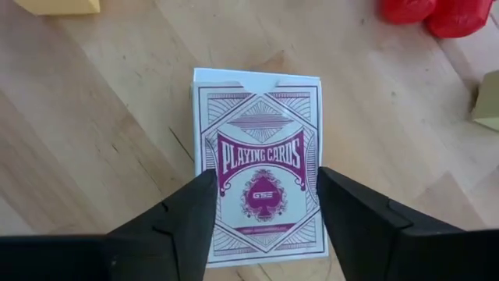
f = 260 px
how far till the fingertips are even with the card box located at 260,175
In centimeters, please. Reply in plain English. The axial distance from the jaws to the card box located at 260,175 is 1.6cm.
